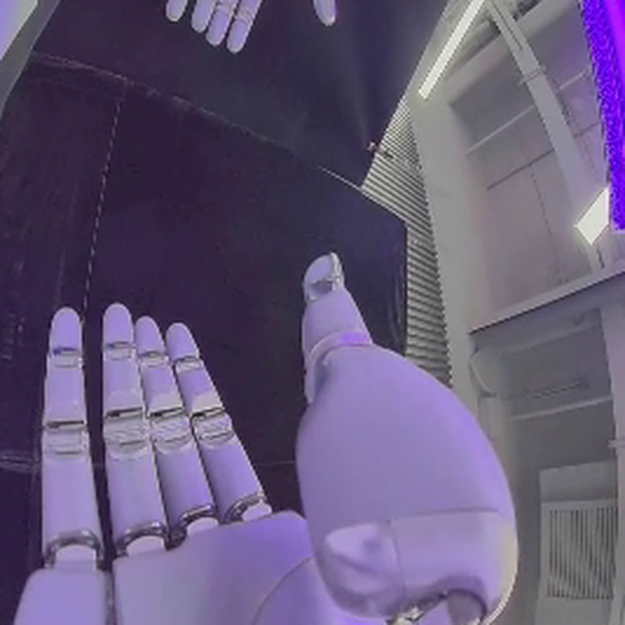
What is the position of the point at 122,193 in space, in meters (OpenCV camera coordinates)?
(-0.486, -0.256, 0.709)

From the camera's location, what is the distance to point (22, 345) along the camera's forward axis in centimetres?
52.1

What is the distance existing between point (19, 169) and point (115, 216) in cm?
29.8

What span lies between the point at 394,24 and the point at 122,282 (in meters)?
1.061

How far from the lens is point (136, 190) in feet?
2.399

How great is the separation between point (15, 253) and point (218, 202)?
1.830 ft

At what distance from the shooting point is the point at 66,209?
24.70 inches

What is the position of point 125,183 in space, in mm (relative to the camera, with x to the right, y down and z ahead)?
(-486, -279, 717)

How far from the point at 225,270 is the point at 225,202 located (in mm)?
168

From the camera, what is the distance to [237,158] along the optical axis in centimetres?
92.6

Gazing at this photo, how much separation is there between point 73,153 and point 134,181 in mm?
191

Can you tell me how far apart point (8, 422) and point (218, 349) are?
0.535 metres

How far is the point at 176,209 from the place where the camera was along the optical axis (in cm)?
78.7

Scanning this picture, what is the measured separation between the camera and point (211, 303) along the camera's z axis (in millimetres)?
801

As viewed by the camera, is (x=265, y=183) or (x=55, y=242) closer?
(x=55, y=242)

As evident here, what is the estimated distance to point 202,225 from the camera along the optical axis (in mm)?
820

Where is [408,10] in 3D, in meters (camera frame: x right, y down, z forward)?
(0.341, -0.809, 0.870)

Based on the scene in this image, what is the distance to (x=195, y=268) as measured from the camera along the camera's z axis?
791 millimetres

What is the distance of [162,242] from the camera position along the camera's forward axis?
0.751 m
